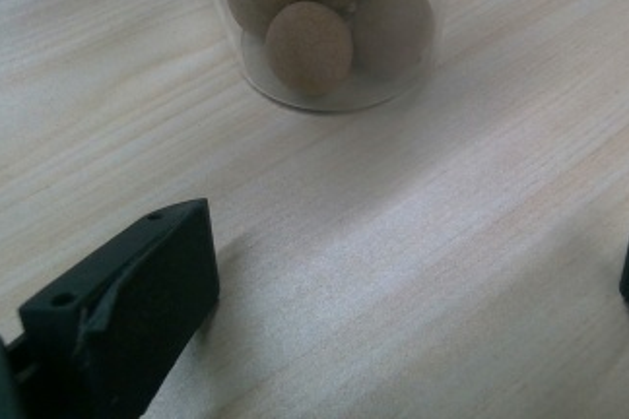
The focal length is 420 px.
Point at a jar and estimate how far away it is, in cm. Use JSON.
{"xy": [332, 16], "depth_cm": 9.6}
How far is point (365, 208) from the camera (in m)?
0.109
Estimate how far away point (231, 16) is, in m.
0.104
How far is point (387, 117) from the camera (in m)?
0.121
